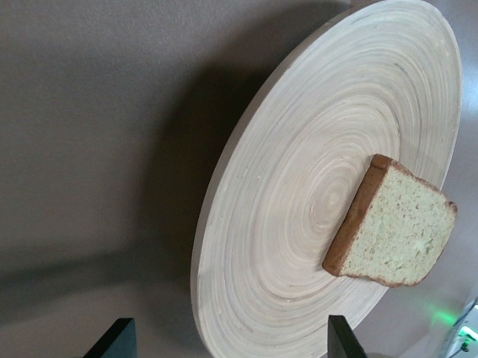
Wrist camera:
Question: Please report the distance between the lens and the bread at (392,236). A rough figure will do.
Answer: approximately 313 mm

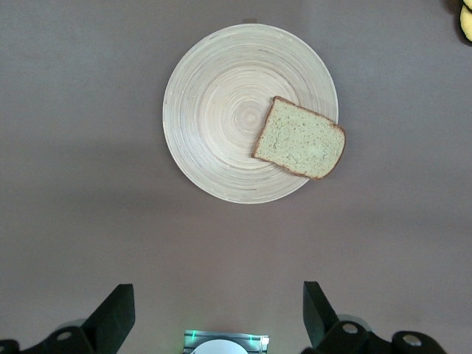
Question: Please report the distance between the lens and the plate at (223,84). A rough figure will do.
Answer: approximately 502 mm

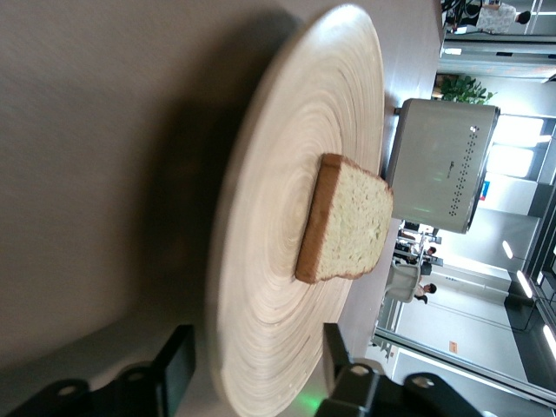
Question: Please report the distance between the lens and the bread at (348,221). A rough figure will do.
Answer: approximately 307 mm

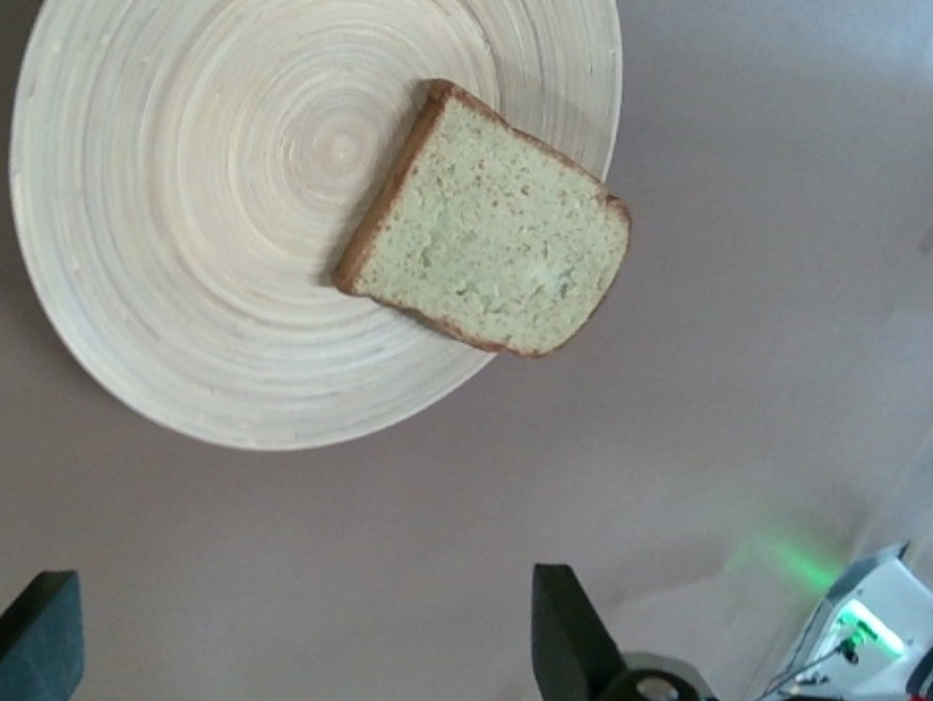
Question: Please report the distance between the lens and the plate at (245,30). A rough figure will do.
Answer: approximately 325 mm

